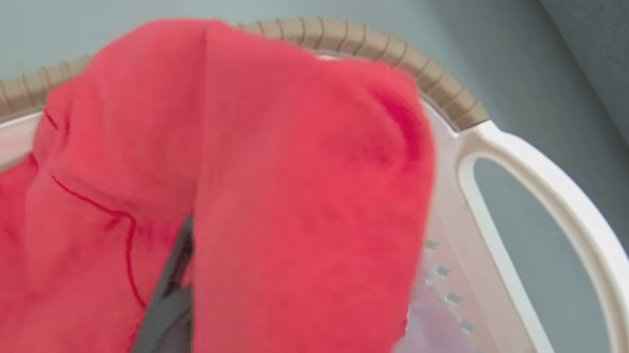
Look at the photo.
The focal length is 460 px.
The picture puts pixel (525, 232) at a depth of fourteen inches.
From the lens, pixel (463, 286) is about eight inches away.
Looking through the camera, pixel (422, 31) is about fifteen inches away.
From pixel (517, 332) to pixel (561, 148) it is nine inches.
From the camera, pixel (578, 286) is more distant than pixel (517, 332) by seven inches.
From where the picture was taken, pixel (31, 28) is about eleven inches away.
